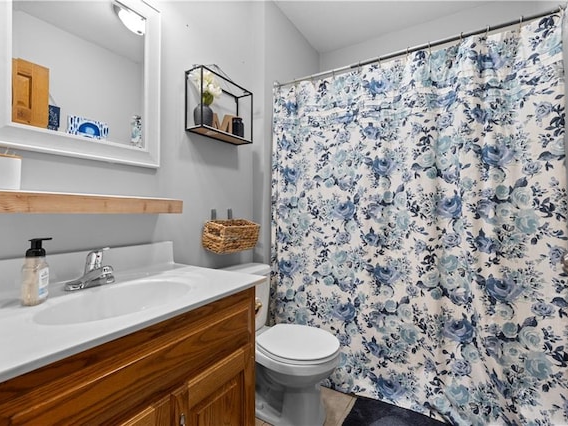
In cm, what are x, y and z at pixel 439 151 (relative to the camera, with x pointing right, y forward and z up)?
(83, 161, 33)

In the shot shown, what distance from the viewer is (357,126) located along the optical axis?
1815 mm

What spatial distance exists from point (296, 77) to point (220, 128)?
1.08 m

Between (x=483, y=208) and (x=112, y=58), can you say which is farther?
(x=483, y=208)

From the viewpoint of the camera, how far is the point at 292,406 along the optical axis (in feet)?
4.79

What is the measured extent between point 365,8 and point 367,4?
4 cm

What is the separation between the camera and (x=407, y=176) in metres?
1.68

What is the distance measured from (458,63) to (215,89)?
126cm

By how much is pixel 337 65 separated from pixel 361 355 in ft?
7.84

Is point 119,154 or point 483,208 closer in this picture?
point 119,154

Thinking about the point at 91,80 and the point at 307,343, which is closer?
the point at 91,80

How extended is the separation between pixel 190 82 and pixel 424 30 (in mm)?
1955

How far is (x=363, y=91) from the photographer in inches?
70.9

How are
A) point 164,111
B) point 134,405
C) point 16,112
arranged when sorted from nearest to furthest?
point 134,405 → point 16,112 → point 164,111

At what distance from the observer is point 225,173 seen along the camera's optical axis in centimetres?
177

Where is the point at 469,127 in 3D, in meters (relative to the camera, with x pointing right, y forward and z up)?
(0.92, 1.51, 0.43)

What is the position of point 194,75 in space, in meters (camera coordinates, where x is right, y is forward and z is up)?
(-0.45, 1.50, 0.69)

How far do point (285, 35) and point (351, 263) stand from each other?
68.3 inches

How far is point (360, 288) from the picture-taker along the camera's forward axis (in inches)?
70.6

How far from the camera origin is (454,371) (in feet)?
5.09

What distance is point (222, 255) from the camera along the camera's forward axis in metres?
1.72

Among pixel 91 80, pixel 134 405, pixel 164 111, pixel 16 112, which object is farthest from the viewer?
pixel 164 111

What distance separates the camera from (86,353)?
0.60 m
